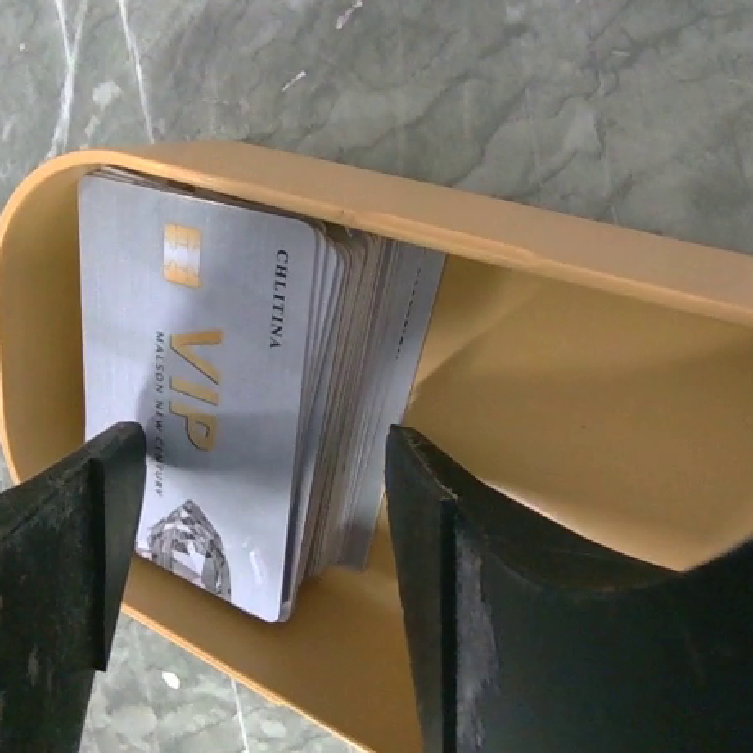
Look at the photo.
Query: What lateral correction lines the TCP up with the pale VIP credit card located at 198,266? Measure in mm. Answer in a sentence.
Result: The lateral shift required before the jaws line up with the pale VIP credit card located at 198,266 is 11 mm to the left.
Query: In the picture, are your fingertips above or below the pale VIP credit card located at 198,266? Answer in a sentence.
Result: In the picture, the fingertips are below the pale VIP credit card located at 198,266.
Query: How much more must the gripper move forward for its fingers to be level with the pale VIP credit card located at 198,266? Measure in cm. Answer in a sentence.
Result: Along the gripper's pointing direction, the pale VIP credit card located at 198,266 lies ahead of the fingertips by 1.4 cm.
